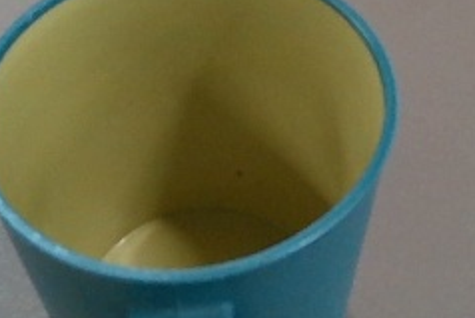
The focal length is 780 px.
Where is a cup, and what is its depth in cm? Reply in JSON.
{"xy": [180, 129], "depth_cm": 20.3}
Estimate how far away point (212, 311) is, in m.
0.13
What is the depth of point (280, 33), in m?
0.17
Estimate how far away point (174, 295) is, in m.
0.12
